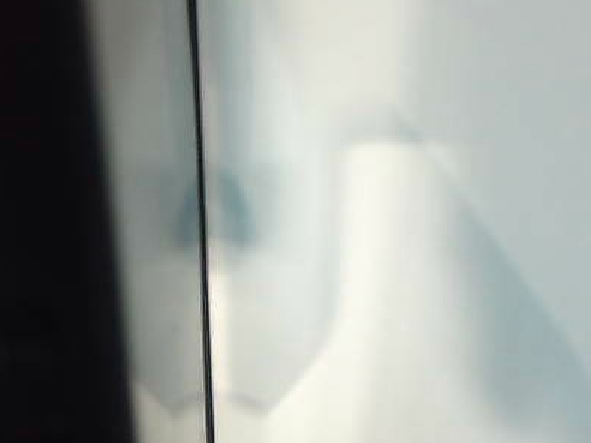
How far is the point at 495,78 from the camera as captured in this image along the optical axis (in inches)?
5.51

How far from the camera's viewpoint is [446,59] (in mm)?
141

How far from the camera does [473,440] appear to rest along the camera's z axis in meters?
0.171

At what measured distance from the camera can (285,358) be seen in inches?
7.00

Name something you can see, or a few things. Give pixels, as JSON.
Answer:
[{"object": "phone", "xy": [0, 262]}]

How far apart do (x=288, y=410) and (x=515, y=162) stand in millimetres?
87

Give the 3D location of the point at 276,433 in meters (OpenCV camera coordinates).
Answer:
(-0.005, 0.059, 0.186)

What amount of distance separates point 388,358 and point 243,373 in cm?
4.0

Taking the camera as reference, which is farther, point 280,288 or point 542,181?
point 280,288

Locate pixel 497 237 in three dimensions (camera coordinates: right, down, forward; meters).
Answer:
(0.044, 0.004, 0.153)

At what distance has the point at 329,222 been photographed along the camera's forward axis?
0.161 m

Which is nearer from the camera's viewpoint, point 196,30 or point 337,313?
point 196,30

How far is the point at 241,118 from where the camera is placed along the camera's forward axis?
15.5 centimetres

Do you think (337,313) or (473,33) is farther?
(337,313)

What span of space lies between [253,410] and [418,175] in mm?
81

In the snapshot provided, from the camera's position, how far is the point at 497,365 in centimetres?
16.3

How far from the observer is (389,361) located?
0.558 ft

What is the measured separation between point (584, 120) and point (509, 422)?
74mm
